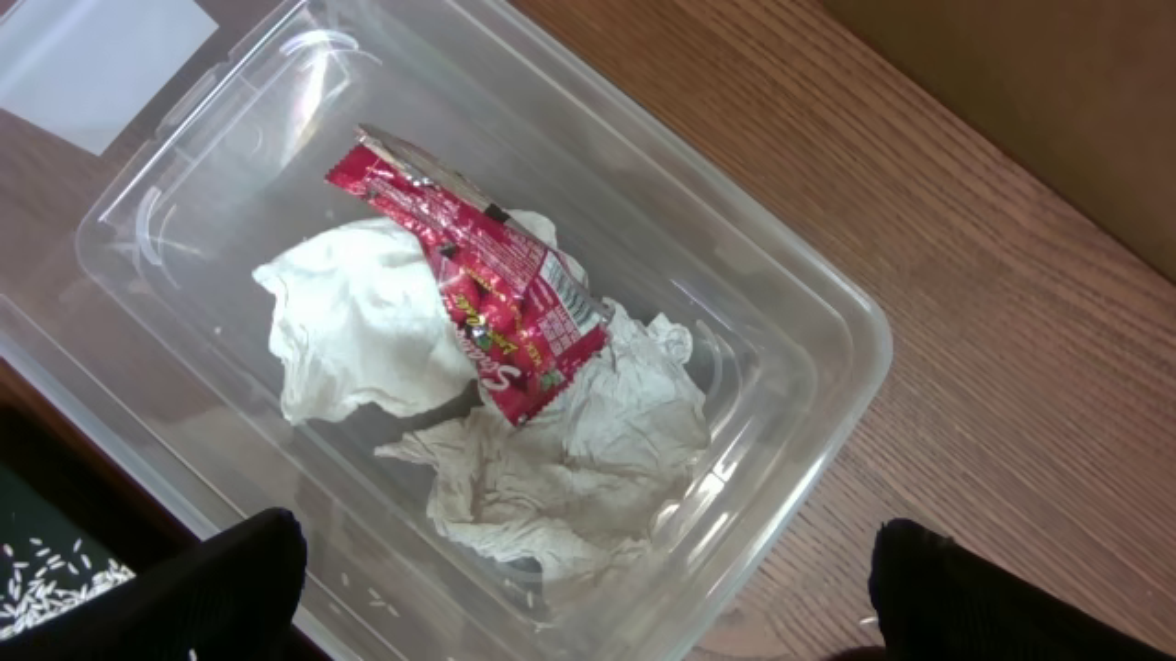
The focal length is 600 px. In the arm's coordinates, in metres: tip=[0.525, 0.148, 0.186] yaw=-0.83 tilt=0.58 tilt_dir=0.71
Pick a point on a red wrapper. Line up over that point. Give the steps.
Red wrapper: pixel (528, 318)
Going straight down, the gripper lands at: (580, 457)
Offset right in the image: about -0.022 m
Offset up in the image: about 0.058 m
Image right, in the arm's axes = (cos(yaw), sin(yaw)) = (cos(-0.83), sin(-0.83)) = (0.675, -0.738)
Image up, in the arm's axes = (-sin(yaw), cos(yaw)) = (0.738, 0.675)
Move = offset right * image right + offset up * image up = -0.022 * (0.675, -0.738) + 0.058 * (0.738, 0.675) = (0.028, 0.055) m
Target = tip + move = (0.525, 0.148) + (0.028, 0.055) = (0.553, 0.203) m
Length of the move = sqrt(0.028^2 + 0.055^2) = 0.062 m
Lined up before the move (within 0.02 m)? 0.062 >= 0.02, so no
